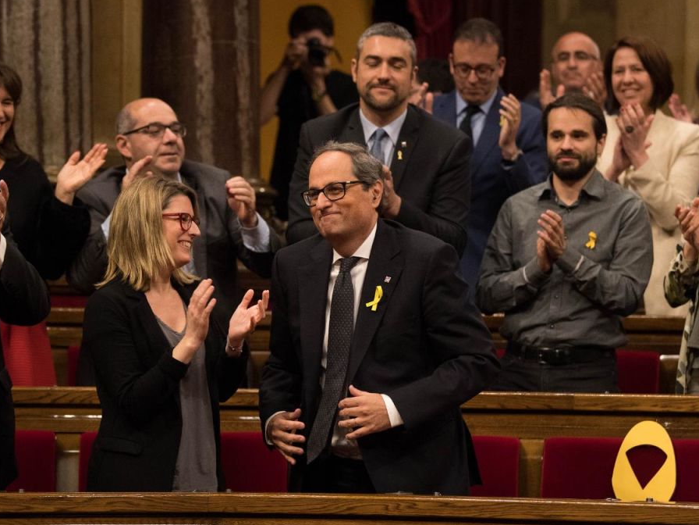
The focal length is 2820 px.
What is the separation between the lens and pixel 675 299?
798cm

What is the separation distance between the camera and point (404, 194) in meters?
7.94

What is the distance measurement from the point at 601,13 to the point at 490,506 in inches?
468

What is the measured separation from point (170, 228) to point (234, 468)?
103cm

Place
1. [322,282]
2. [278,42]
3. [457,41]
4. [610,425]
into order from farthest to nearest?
[278,42]
[457,41]
[610,425]
[322,282]

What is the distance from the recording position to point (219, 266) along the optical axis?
816cm

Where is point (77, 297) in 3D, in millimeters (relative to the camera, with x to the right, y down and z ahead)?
(-1077, 137, 11179)

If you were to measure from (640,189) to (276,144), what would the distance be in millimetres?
4512

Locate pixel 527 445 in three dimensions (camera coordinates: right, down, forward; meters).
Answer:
(0.47, 0.48, 7.48)

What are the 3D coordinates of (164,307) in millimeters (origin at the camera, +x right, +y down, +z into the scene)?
(-427, 104, 6528)

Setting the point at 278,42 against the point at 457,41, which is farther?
the point at 278,42

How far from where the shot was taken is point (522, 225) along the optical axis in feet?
26.8

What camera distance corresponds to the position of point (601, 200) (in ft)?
26.7

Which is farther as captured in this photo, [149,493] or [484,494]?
[484,494]

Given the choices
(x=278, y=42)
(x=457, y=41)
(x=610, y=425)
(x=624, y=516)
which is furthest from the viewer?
(x=278, y=42)

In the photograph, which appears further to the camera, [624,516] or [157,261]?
[157,261]

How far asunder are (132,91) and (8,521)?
8.02m

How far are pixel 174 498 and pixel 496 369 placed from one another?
954 millimetres

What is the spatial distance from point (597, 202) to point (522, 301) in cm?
43

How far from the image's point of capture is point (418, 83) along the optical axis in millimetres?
10831

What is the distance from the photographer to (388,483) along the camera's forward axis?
599 centimetres

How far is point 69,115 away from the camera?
1091cm

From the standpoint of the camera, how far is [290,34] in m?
12.9
